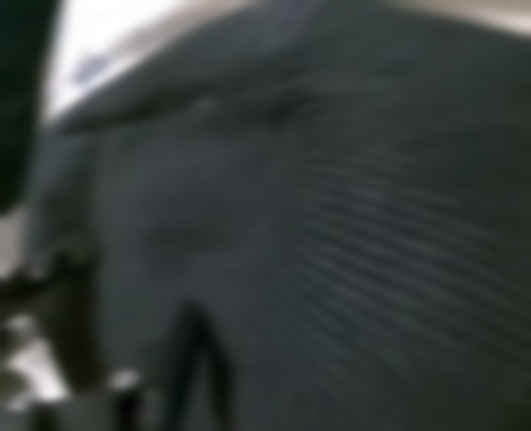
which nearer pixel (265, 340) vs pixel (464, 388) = pixel (464, 388)
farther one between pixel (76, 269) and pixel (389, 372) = pixel (76, 269)
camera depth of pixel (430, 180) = 3.0 inches
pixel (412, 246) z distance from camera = 3.1 inches
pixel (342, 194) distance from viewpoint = 3.6 inches
